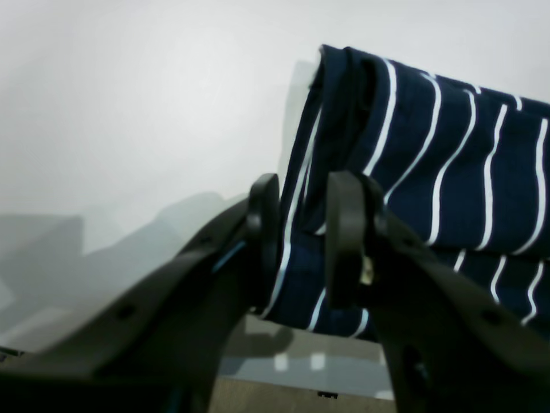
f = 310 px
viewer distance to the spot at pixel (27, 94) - 15 cm
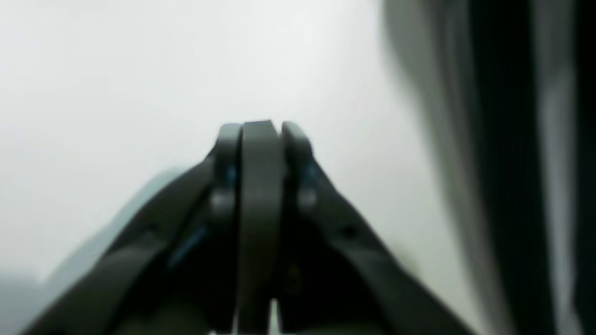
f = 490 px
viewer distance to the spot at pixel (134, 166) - 13 cm
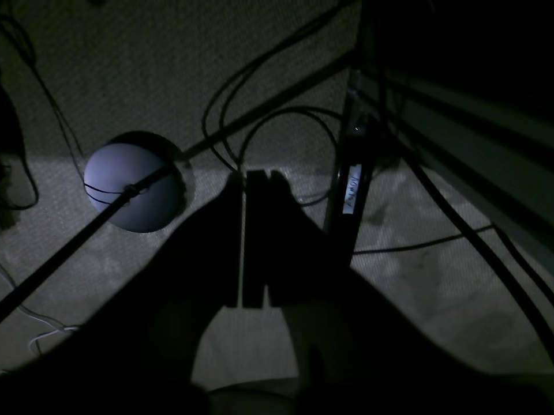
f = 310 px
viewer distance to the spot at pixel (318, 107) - 79 cm
